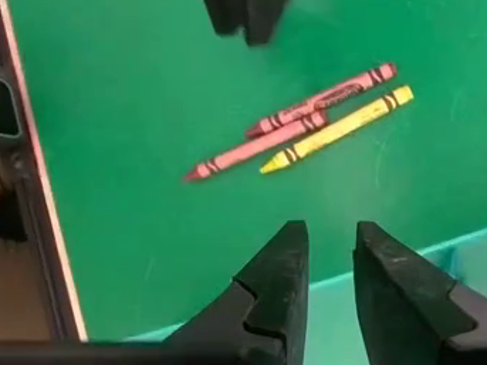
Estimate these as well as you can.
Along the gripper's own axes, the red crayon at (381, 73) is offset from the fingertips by 35mm to the right, 16mm up and 156mm forward.
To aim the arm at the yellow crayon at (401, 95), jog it 45mm to the right and 5mm up.
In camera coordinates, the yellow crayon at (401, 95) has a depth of 245mm.
